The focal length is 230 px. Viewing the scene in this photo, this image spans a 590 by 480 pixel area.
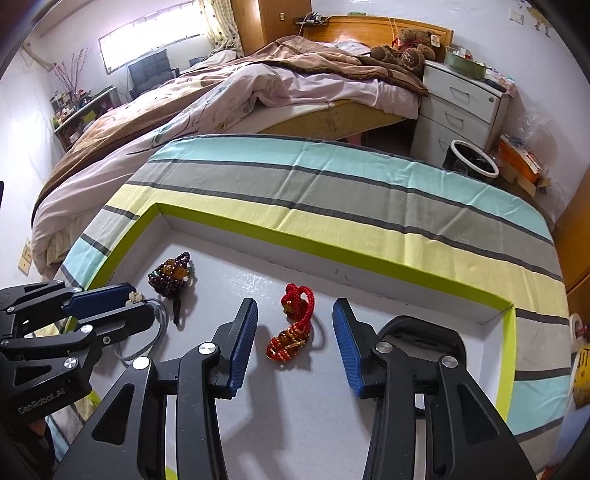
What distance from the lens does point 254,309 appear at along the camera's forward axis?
0.374 feet

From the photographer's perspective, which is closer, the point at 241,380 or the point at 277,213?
the point at 241,380

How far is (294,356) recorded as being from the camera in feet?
0.380

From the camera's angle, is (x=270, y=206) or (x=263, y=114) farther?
(x=263, y=114)

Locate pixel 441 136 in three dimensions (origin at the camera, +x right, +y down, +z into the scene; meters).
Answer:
(0.723, -0.541, 0.834)

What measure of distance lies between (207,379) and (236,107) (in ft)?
2.126

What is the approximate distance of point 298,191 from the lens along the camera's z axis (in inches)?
7.81

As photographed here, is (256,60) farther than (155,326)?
Yes

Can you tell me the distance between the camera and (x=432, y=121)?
823 mm

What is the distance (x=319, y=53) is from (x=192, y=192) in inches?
44.94

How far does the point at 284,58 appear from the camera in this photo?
121.5cm

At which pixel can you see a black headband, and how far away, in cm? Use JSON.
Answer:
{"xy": [424, 332], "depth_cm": 10.2}

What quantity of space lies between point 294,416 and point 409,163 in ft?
0.812

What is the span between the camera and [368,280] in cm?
12.6

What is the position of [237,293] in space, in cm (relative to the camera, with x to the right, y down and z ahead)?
(-3.6, 3.0, 14.3)

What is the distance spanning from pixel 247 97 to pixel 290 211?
54.1 centimetres

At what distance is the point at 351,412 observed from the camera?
95 millimetres

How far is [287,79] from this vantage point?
599 millimetres
